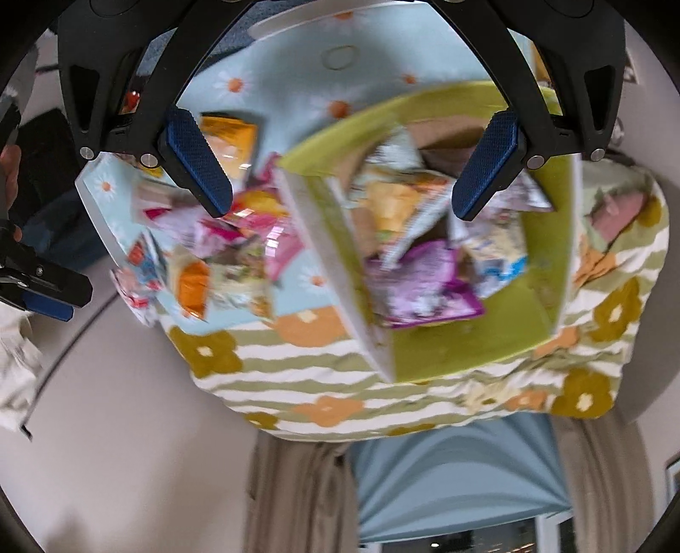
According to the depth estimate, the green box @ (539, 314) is 28 cm from the camera.
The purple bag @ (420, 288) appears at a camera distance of 27 cm.
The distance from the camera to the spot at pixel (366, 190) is 24 cm.
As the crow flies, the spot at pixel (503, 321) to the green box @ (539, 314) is 6 cm.
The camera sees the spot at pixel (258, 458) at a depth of 121 cm.
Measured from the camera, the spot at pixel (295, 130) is 26 cm away.
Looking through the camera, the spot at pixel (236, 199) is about 23 cm away.
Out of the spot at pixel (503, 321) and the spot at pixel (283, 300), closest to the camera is the spot at pixel (503, 321).
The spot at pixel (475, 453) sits 107 cm from the camera.
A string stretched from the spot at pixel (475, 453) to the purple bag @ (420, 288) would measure 135 cm.
